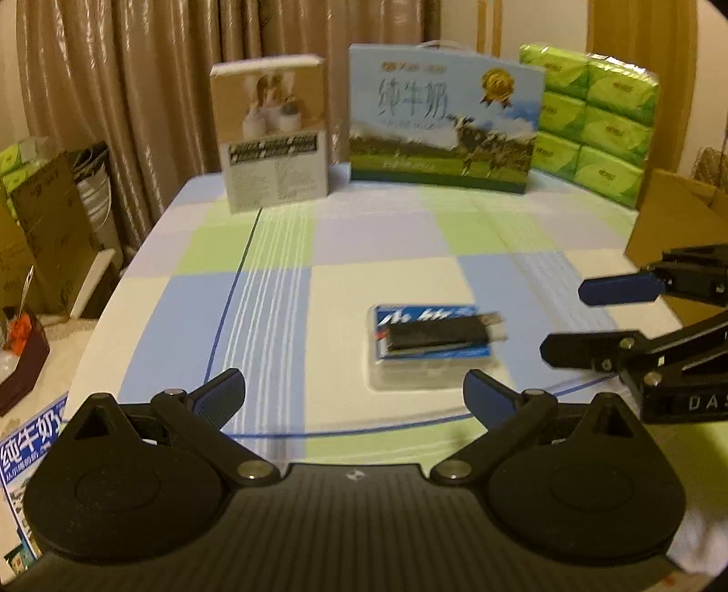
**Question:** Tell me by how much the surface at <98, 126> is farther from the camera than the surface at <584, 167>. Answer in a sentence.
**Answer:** Compared with the surface at <584, 167>, the surface at <98, 126> is farther from the lens by 478 mm.

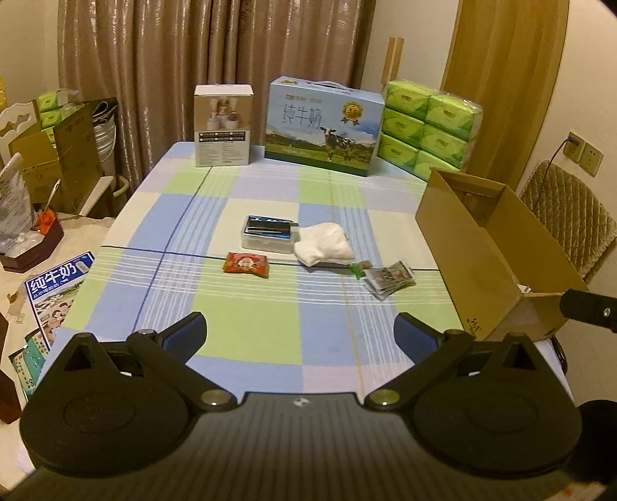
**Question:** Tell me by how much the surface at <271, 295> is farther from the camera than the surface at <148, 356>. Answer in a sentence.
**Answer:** Compared with the surface at <148, 356>, the surface at <271, 295> is farther from the lens by 324 mm.

